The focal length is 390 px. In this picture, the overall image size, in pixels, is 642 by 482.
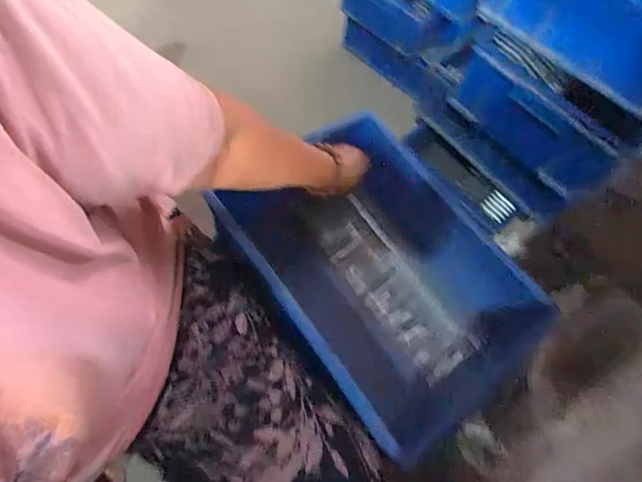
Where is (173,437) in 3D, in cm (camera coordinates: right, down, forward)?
(-14.8, 19.7, 38.8)

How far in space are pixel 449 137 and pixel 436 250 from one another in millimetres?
402

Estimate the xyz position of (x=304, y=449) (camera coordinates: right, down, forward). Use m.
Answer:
(-0.015, 0.192, 0.363)

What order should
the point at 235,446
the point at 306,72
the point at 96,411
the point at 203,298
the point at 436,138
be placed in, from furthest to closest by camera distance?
the point at 306,72 > the point at 436,138 > the point at 203,298 > the point at 235,446 > the point at 96,411

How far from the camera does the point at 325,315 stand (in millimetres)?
615

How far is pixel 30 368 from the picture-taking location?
0.218 m

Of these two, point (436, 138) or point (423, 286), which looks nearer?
point (423, 286)

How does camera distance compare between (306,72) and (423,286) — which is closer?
(423,286)

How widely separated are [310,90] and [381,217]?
1.165 m

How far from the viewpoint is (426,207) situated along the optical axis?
0.627 metres

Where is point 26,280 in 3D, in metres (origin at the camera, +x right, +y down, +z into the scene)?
(-0.154, 0.020, 0.199)

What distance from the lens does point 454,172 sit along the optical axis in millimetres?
962

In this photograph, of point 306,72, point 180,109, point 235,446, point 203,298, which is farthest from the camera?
point 306,72

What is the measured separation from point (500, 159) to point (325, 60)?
931 mm

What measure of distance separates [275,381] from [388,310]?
273mm

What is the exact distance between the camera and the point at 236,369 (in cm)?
39.5

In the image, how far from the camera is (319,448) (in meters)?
0.371

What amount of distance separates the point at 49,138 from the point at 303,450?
325 millimetres

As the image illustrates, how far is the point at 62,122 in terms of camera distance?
0.561 ft

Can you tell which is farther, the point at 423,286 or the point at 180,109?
the point at 423,286

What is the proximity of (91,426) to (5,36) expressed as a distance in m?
0.274

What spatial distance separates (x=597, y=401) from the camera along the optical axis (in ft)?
0.930

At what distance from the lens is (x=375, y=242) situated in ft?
2.125
